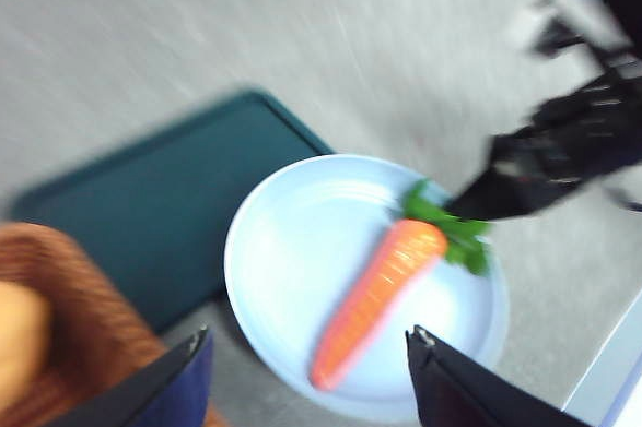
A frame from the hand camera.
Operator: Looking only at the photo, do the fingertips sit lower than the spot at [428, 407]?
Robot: No.
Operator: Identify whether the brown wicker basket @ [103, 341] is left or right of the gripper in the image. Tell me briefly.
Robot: Should be left.
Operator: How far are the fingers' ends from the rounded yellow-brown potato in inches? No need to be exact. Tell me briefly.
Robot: About 9 in straight-line.
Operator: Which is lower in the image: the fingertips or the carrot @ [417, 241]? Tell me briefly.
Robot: In the image, the fingertips appear lower than the carrot @ [417, 241].
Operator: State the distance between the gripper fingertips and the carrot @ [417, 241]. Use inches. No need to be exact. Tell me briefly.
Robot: My estimate: 10 in.
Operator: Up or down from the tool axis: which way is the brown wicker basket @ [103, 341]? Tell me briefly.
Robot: It's down in the gripper's frame.
